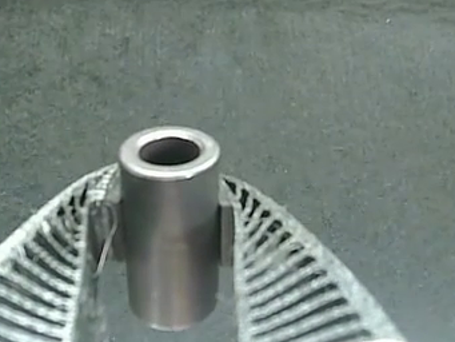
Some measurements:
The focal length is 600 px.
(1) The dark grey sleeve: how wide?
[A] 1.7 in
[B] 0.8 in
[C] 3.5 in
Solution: [B] 0.8 in
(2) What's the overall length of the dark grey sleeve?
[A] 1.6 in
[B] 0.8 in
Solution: [A] 1.6 in
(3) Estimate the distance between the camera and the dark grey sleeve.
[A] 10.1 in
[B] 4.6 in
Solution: [B] 4.6 in
